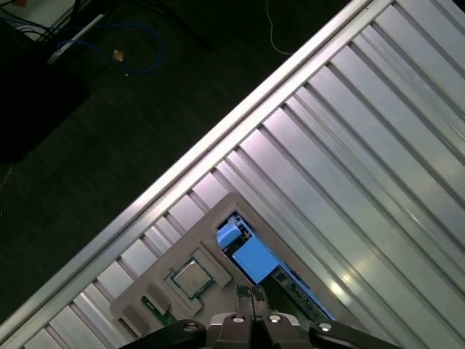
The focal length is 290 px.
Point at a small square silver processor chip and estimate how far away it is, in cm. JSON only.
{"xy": [192, 279], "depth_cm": 32.8}
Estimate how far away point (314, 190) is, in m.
0.353
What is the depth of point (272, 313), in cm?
12.3
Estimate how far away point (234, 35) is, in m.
1.204
